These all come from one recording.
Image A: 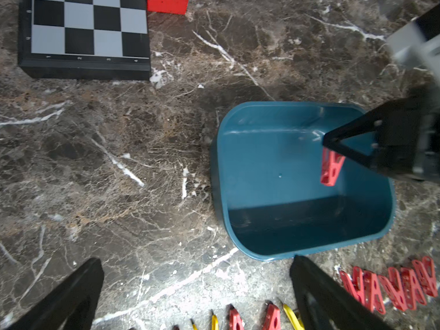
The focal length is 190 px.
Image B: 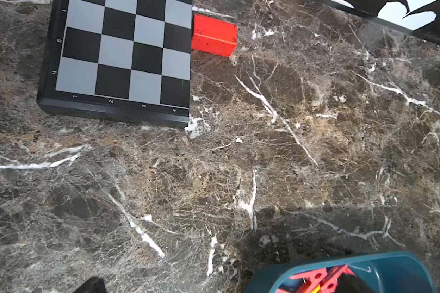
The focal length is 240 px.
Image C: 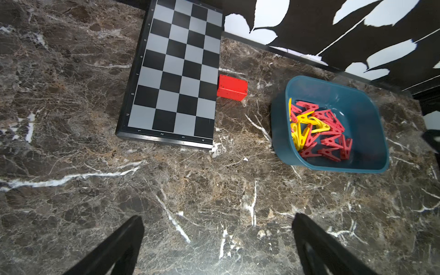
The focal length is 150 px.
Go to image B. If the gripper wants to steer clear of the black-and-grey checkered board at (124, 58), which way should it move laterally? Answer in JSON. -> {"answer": "right"}
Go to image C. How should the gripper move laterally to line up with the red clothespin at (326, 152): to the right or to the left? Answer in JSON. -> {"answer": "right"}
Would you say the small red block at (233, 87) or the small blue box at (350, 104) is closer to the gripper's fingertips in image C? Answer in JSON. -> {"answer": "small red block"}
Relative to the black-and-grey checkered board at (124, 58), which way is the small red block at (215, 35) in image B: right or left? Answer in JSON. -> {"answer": "right"}
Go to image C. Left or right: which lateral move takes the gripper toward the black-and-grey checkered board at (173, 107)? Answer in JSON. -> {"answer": "left"}
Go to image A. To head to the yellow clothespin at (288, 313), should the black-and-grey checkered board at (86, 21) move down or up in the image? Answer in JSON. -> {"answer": "down"}
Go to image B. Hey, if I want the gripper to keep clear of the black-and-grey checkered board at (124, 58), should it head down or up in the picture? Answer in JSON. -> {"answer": "down"}
